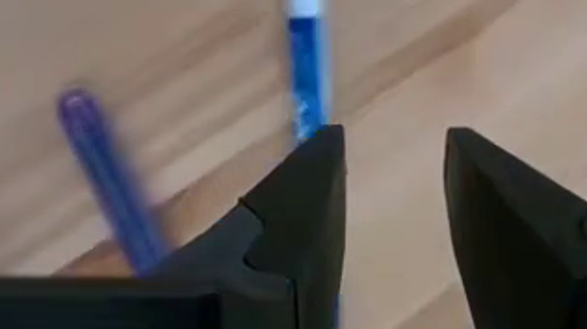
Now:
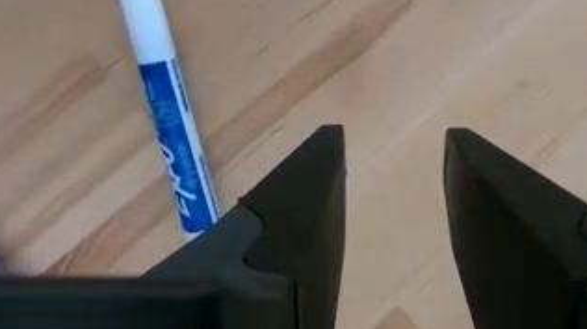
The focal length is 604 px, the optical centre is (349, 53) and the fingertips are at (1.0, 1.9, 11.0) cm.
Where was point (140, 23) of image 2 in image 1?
out of view
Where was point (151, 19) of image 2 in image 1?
out of view
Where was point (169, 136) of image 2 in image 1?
[304, 86]
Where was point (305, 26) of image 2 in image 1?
[429, 6]
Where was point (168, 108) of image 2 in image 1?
[307, 61]
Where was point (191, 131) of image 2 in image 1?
[324, 85]
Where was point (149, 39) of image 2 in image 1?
out of view
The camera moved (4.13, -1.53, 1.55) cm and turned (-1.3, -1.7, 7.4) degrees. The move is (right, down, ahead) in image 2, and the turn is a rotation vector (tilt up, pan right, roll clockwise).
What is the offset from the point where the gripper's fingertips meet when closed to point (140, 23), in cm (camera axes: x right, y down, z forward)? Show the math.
In image 1: out of view, so can't triangulate
Estimated depth ~ 15.1 cm
Right of the camera = (x - centre x) * depth / focal length = (140 - 349) * 15.1 / 604 = -5.2 cm
Down from the camera = (y - centre y) * depth / focal length = (23 - 53) * 15.1 / 604 = -0.8 cm
Offset = (right, down, depth) - fingertips = (-5.2, -0.8, 15.1) - (1.0, 1.9, 11.0) = (-6.2, -2.7, 4.1) cm
Is that point where the fingertips would close? no
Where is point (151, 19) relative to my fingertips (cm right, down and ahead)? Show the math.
In image 1: out of view, so can't triangulate
Estimated depth ~ 15.2 cm
Right of the camera = (x - centre x) * depth / focal length = (151 - 349) * 15.2 / 604 = -5.0 cm
Down from the camera = (y - centre y) * depth / focal length = (19 - 53) * 15.2 / 604 = -0.9 cm
Offset = (right, down, depth) - fingertips = (-5.0, -0.9, 15.2) - (1.0, 1.9, 11.0) = (-6.0, -2.8, 4.2) cm
Is that point where the fingertips would close? no
